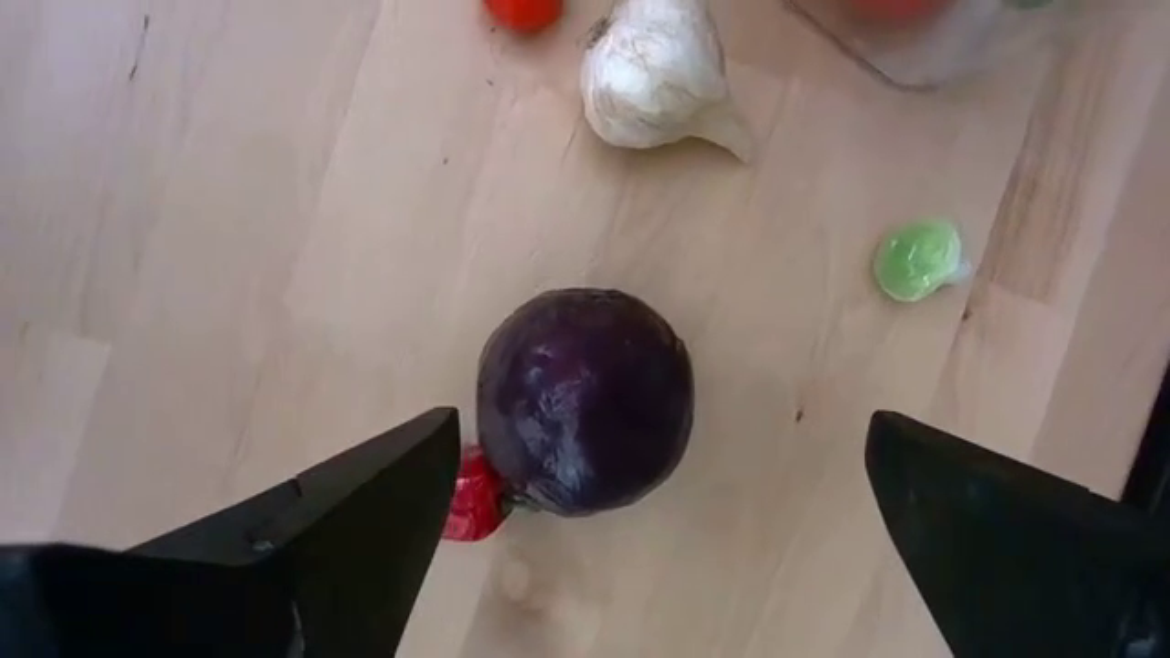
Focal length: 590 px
Measured from the camera, the dark purple round vegetable seen at [585, 401] is 6 inches away.
